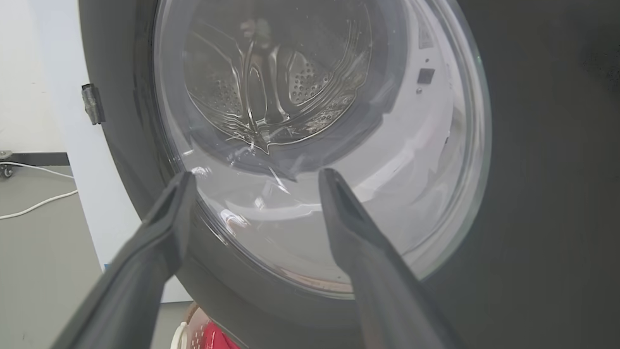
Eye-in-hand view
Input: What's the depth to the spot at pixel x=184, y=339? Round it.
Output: 43 cm.
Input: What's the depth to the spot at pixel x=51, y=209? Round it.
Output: 78 cm.
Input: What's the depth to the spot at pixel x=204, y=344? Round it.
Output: 46 cm.
